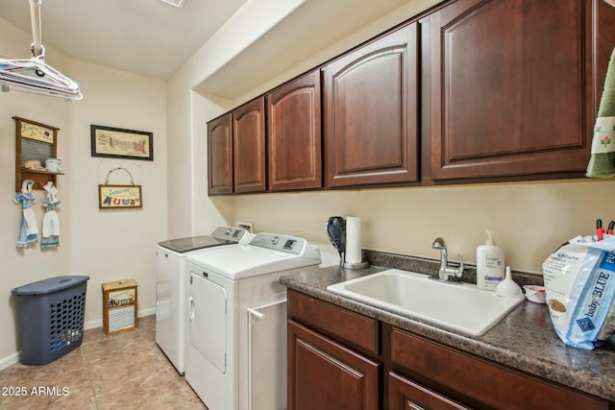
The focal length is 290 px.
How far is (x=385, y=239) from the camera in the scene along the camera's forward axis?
178 cm

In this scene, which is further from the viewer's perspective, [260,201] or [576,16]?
[260,201]

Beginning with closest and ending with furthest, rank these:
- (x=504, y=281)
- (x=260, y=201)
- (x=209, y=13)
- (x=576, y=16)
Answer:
(x=576, y=16) → (x=504, y=281) → (x=209, y=13) → (x=260, y=201)

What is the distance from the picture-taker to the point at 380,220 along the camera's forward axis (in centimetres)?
181

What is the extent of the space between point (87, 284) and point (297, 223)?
7.92 ft

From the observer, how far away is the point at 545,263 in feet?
2.98

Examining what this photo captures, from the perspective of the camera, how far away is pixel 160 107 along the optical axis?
3465mm

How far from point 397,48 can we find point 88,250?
341 cm

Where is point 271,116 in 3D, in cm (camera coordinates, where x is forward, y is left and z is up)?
(201, 25, 61)

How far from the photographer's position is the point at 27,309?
2332mm

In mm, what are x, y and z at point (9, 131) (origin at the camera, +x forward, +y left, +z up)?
(2332, 2376, 589)

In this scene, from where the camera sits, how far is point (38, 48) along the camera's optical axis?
1.65 m

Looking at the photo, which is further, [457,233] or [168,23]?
[168,23]

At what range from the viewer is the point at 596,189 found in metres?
1.09

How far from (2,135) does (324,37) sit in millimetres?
2587

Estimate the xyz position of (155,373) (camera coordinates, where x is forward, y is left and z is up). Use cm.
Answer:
(226, 117, -130)

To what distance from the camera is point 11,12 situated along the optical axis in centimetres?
220

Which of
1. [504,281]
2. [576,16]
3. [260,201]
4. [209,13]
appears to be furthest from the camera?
[260,201]

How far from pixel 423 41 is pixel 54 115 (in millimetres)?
3218

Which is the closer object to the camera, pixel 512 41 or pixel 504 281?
pixel 512 41

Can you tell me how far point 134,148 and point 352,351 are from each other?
324 centimetres

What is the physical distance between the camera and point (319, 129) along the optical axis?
165 cm

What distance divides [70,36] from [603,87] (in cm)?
352
